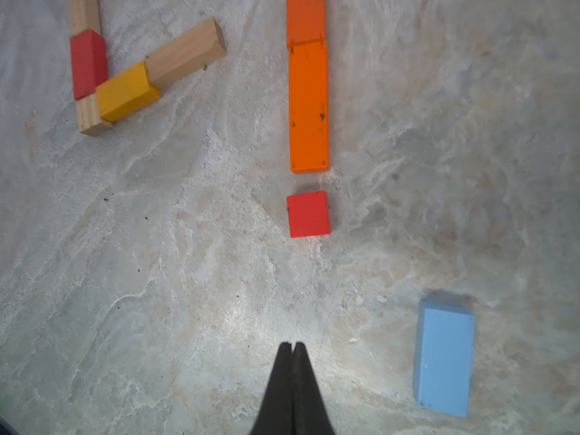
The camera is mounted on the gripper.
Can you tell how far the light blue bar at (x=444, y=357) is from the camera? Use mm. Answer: roughly 160 millimeters
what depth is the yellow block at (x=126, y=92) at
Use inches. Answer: roughly 9.1 inches
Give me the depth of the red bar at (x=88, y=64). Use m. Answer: roughly 0.244 meters
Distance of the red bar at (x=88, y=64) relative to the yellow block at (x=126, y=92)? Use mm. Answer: roughly 59 millimeters
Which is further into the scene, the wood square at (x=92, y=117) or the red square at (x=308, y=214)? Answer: the wood square
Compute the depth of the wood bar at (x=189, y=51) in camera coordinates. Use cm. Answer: roughly 21.7 centimeters
